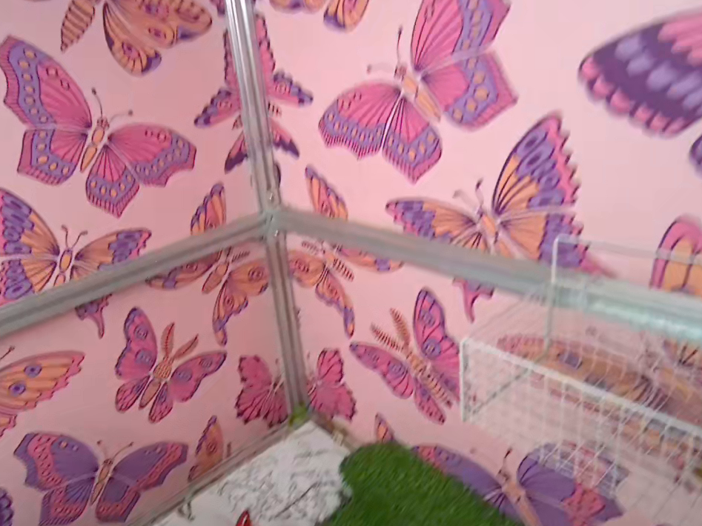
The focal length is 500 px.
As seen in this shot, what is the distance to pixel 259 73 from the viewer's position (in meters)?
0.839

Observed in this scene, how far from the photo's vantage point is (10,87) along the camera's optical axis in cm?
61.3

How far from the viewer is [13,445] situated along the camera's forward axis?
681 millimetres

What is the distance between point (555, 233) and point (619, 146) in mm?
101

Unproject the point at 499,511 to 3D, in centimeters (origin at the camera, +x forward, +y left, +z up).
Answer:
(73.4, -20.9, -33.3)

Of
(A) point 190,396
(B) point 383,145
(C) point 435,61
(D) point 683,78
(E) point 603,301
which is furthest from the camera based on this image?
(A) point 190,396

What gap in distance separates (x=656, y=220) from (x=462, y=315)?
0.835ft

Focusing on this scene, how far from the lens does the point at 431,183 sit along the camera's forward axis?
0.665m

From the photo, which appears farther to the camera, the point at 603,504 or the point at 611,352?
the point at 603,504

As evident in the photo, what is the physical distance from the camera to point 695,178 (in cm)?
46.9

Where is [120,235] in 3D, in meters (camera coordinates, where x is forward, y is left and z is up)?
(0.744, 0.362, 0.040)

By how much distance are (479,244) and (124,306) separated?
0.543 metres

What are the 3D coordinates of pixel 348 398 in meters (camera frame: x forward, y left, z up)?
(0.946, 0.010, -0.242)

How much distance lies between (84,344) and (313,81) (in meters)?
0.517

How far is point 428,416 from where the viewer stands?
80.0 centimetres

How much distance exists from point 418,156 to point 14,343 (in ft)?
2.020

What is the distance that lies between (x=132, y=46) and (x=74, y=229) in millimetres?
264

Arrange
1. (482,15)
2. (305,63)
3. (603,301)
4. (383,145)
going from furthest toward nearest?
(305,63)
(383,145)
(482,15)
(603,301)

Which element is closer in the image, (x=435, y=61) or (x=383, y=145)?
(x=435, y=61)

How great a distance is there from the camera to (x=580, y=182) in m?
0.537

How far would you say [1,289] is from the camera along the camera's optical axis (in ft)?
2.095

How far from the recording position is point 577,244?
1.830ft

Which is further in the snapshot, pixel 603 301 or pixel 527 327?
pixel 527 327
